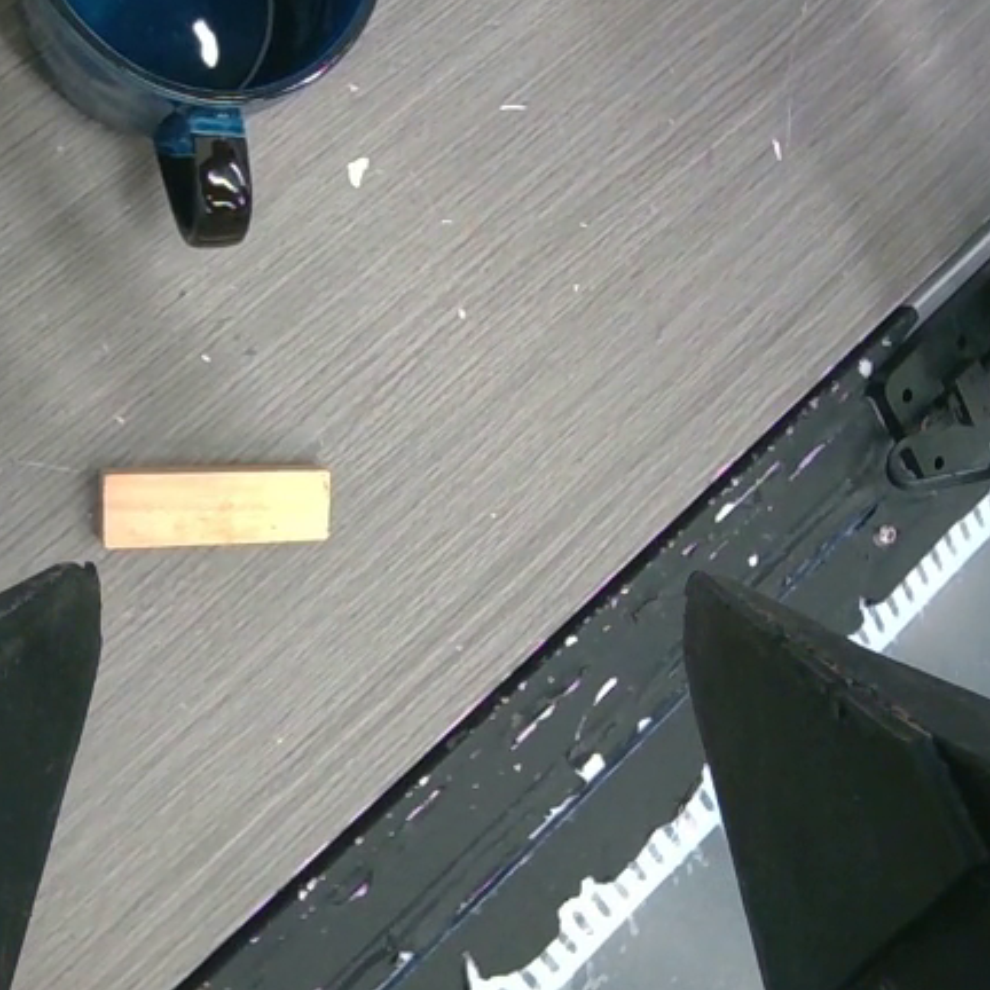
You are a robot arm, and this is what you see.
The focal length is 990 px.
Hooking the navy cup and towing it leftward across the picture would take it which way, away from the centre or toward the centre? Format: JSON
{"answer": "away from the centre"}
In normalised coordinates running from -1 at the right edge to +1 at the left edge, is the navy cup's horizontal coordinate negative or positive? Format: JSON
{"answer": "positive"}
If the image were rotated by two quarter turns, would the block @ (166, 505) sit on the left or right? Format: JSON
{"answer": "right"}
